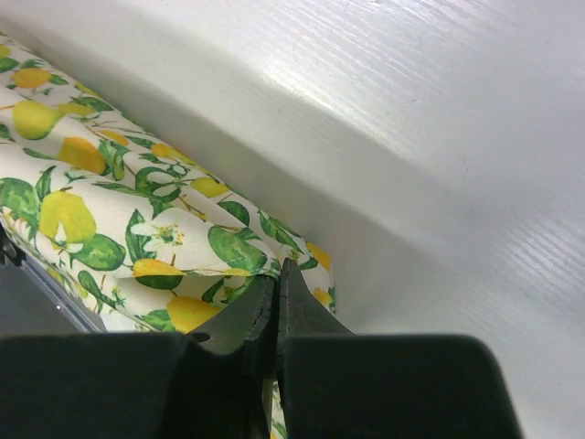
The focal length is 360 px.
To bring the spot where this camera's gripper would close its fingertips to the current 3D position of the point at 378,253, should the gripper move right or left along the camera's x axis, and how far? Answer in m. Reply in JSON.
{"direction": "right", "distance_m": 0.048}

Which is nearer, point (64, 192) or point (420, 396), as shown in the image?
point (420, 396)

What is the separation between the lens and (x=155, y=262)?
13.9cm

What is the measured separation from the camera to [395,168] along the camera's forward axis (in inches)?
6.28

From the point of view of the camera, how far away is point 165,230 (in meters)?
0.139

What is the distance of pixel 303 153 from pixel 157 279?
8.9cm

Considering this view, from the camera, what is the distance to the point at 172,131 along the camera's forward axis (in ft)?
0.706

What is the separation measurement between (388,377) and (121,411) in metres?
0.023

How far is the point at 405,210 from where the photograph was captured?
0.166 m

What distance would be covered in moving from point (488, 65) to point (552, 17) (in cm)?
2.1

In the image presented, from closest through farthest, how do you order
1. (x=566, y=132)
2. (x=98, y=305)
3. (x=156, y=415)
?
(x=156, y=415) → (x=566, y=132) → (x=98, y=305)

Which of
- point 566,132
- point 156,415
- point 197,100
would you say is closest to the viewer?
point 156,415

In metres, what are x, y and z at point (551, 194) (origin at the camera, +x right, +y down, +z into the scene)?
(0.097, -0.010, 0.134)

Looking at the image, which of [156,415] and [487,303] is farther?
[487,303]

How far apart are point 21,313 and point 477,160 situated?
0.629 meters

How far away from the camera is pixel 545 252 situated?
14.4 centimetres

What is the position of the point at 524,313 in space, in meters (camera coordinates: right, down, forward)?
(0.101, 0.040, 0.158)

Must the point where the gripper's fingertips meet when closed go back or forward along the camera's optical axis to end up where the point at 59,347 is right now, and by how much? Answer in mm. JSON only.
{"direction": "back", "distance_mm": 116}

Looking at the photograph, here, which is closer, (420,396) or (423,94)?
(420,396)

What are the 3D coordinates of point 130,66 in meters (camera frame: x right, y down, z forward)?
(-0.097, -0.092, 0.212)

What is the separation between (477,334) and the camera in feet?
0.567

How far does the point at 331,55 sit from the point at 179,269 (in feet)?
0.354

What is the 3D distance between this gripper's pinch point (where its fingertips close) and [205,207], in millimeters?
41

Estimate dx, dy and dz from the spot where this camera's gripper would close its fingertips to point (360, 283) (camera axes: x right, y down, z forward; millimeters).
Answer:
(41, 14, 46)

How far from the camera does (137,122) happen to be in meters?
0.227

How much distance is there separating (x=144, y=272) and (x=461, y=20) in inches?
5.86

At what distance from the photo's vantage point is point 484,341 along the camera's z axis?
17.2 cm
